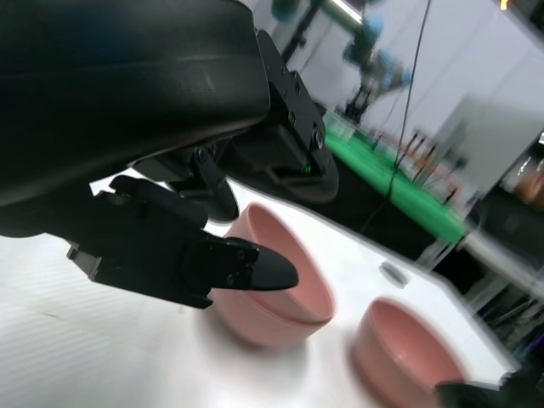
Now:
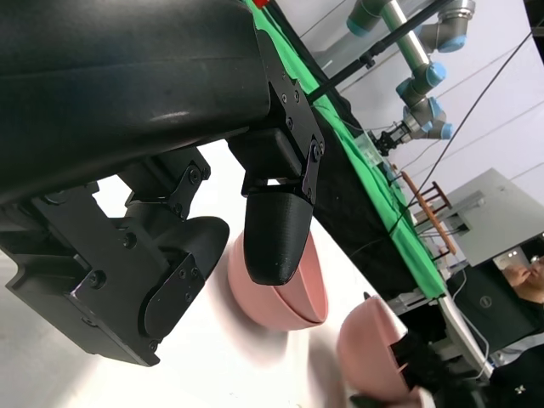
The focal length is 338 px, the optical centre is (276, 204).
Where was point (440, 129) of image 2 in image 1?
[400, 75]
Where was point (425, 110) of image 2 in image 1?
[377, 65]
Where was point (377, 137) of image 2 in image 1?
[344, 107]
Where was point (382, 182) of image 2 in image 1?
[364, 150]
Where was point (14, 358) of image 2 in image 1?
out of view
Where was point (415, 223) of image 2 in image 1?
[413, 175]
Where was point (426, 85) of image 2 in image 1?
[367, 42]
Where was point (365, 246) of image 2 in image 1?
[371, 218]
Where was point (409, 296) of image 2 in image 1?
[434, 247]
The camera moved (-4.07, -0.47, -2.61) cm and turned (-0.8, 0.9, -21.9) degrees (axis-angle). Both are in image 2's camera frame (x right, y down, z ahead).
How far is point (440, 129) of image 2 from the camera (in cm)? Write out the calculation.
Same point in image 1: (400, 75)
Lens distortion: small
Corrected for the turn = (400, 75) rotated by (0.8, -0.9, 21.9) degrees = (435, 125)
Shift in x = 435 - 440 = -5 px, too small to triangulate
Depth by eye ≈ 155.9 cm
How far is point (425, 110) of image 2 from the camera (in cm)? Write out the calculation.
Same point in image 1: (377, 65)
Lens distortion: small
Corrected for the turn = (377, 65) rotated by (0.8, -0.9, 21.9) degrees = (417, 107)
Shift in x = 417 - 425 = -8 px, too small to triangulate
Depth by eye ≈ 135.9 cm
